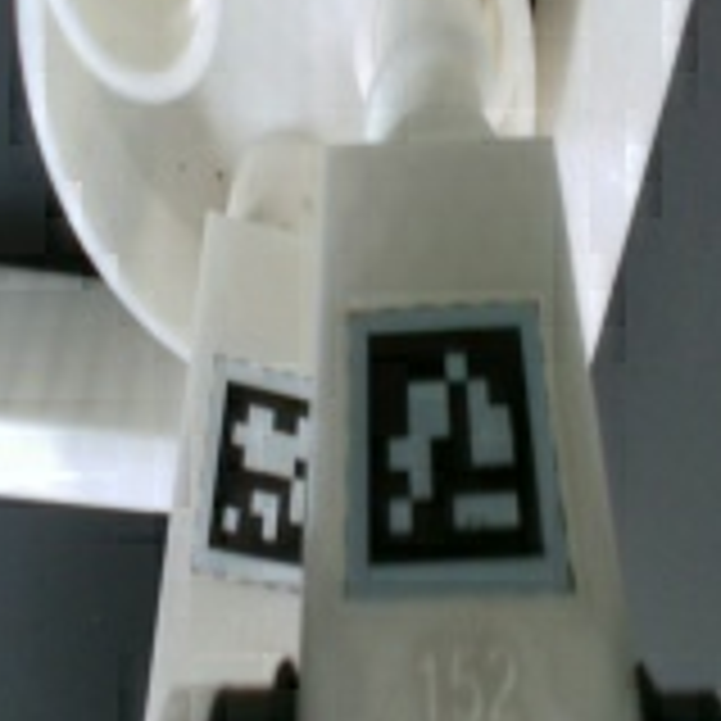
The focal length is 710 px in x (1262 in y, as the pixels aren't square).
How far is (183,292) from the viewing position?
175 millimetres

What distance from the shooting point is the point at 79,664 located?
314 millimetres

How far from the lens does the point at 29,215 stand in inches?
7.95

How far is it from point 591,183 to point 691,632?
18.7cm

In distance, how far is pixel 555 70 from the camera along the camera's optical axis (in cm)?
14.1

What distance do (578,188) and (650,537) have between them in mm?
139

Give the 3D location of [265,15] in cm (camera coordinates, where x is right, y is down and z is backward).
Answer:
(-2.1, -4.3, -16.0)

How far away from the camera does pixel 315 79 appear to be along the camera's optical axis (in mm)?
165

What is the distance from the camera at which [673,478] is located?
243 mm

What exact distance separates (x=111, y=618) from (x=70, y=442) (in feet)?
0.37

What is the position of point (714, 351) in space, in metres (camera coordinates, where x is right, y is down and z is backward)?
(0.109, -0.002, -0.214)

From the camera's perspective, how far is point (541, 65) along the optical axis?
5.78 inches

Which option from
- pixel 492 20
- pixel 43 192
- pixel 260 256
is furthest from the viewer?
pixel 43 192

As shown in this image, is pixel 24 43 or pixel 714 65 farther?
pixel 714 65

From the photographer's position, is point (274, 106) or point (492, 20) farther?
point (274, 106)

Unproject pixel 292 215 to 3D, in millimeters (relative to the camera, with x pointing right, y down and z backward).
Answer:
(-15, -18, -162)

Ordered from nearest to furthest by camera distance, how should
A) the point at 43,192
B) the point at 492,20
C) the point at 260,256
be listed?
the point at 492,20
the point at 260,256
the point at 43,192

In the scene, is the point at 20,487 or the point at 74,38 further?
the point at 20,487

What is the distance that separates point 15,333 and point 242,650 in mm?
102

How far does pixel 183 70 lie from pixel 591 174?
0.08 meters

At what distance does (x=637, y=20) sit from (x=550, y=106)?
0.02 meters

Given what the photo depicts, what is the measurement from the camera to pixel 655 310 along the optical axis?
8.16 inches

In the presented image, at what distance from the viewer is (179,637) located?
135 mm
